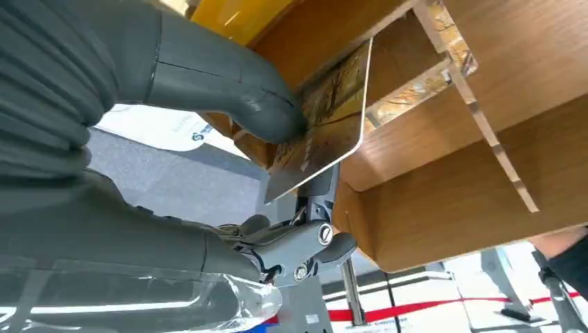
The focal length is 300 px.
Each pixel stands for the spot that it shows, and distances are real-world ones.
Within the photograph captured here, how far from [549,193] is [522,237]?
0.090ft

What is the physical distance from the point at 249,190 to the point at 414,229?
6.238ft

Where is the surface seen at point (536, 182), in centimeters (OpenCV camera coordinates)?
(13.4, 0.8, 16.5)

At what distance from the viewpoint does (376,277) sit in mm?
4618

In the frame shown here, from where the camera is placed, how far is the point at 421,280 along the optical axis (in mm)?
4437

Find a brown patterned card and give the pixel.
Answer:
[324,132]

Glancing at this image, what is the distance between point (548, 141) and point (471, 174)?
0.043 metres

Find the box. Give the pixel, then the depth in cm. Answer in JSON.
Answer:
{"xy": [451, 180], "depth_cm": 19.9}

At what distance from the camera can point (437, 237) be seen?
18.9cm

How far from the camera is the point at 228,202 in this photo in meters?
2.181

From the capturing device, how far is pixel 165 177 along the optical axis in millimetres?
1789

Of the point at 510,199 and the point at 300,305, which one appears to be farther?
the point at 300,305

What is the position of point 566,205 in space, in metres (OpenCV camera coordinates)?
(0.139, 0.019, 0.151)

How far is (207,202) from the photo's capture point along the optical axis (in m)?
2.143

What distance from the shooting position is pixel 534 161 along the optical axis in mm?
170

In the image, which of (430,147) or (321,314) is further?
(321,314)

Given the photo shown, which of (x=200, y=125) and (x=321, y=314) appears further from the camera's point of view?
(x=321, y=314)

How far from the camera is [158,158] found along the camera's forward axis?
5.291ft

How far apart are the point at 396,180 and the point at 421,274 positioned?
489.7 centimetres
